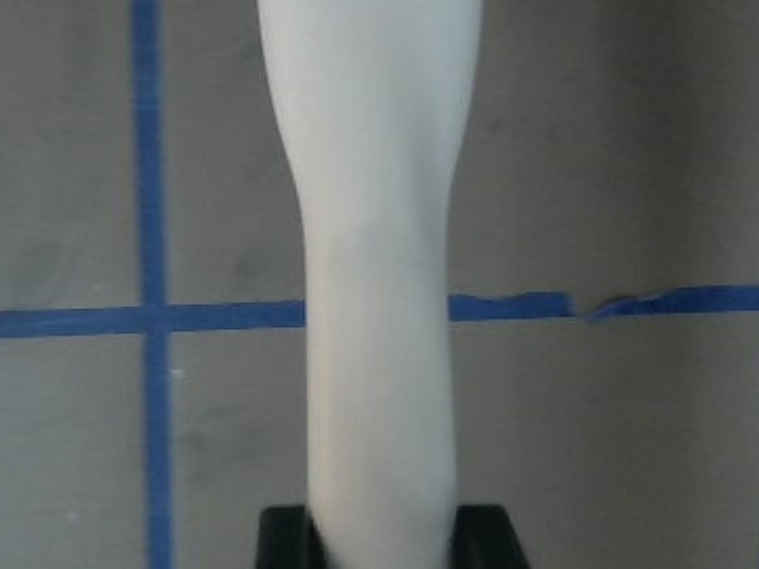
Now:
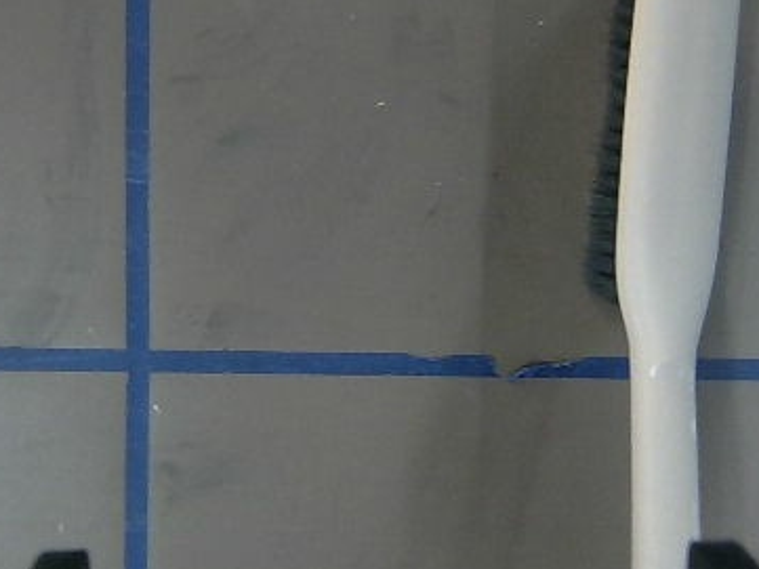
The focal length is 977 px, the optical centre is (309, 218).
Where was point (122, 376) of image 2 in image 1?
[138, 338]
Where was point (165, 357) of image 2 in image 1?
[186, 313]
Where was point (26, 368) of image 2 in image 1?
[24, 333]
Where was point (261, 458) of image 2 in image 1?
[305, 425]
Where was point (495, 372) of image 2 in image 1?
[570, 312]
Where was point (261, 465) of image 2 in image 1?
[305, 432]
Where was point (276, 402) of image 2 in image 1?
hidden
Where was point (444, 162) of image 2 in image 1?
[507, 68]
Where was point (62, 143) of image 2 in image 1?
[52, 64]
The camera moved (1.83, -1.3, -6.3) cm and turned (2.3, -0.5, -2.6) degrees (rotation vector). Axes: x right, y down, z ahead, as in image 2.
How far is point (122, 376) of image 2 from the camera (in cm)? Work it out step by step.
Same point in image 1: (138, 338)
Lens distortion: small
With the camera's turn undone = (138, 338) rotated by (-2.3, 0.5, 2.6) degrees = (140, 370)
Parallax in x = 140 − 122 = 18 px
Pixels from centre = 140 − 309 = -169 px
Depth = (focal length × move right − pixels from centre × move ahead) ÷ parallax = (977 × 1.83 − (-169) × (-6.3)) ÷ 18 = (1787.91 − 1064.7) ÷ 18 = 723.21 ÷ 18 = 40.2 cm
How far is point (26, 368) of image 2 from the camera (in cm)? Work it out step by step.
Same point in image 1: (24, 333)
Lens distortion: small
With the camera's turn undone = (24, 333) rotated by (-2.3, 0.5, 2.6) degrees = (26, 360)
Parallax in y = 360 − 368 = -8 px, too small to triangulate
Depth by eye ≈ 41.2 cm
